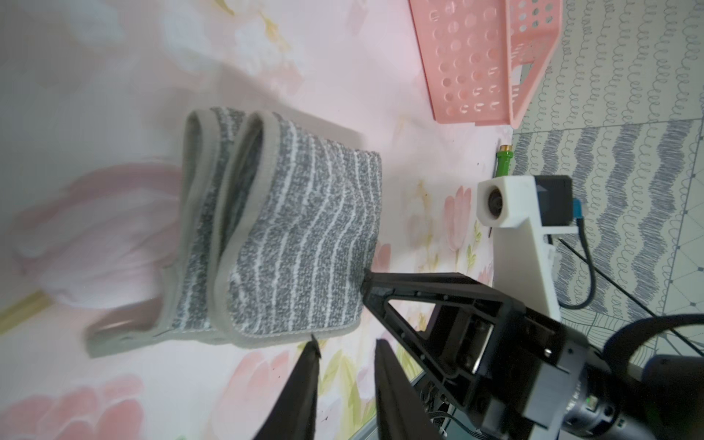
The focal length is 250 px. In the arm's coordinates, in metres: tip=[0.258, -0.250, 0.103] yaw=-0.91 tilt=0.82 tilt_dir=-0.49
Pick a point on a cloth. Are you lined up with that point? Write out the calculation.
Cloth: pixel (282, 193)
Spot straight below the gripper: (274, 299)
Offset right in the image ≈ 0.000 m
Offset up in the image ≈ 0.056 m
Image right, in the arm's axes = (cos(yaw), sin(yaw)) = (cos(-0.91), sin(-0.91)) = (0.614, -0.790)
Image up, in the arm's axes = (-sin(yaw), cos(yaw)) = (0.790, 0.614)
Move = offset right × image right + offset up × image up = 0.000 × (0.614, -0.790) + 0.056 × (0.790, 0.614) = (0.044, 0.034) m
Target = tip + move = (0.258, -0.250) + (0.044, 0.034) = (0.302, -0.216) m
Length of the move = √(0.044² + 0.034²) = 0.056 m
Lined up (within 0.02 m)? 0.056 ≥ 0.02, so no
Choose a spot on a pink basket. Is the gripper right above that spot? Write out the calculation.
Pink basket: pixel (477, 37)
Spot straight below the gripper: (274, 299)
Offset right in the image ≈ 0.192 m
Offset up in the image ≈ 0.174 m
Image right, in the arm's axes = (cos(yaw), sin(yaw)) = (cos(-0.91), sin(-0.91)) = (0.614, -0.790)
Image up, in the arm's axes = (-sin(yaw), cos(yaw)) = (0.790, 0.614)
Move = offset right × image right + offset up × image up = 0.192 × (0.614, -0.790) + 0.174 × (0.790, 0.614) = (0.255, -0.045) m
Target = tip + move = (0.258, -0.250) + (0.255, -0.045) = (0.513, -0.295) m
Length of the move = √(0.255² + (-0.045)²) = 0.259 m
Lined up (within 0.02 m)? 0.259 ≥ 0.02, so no
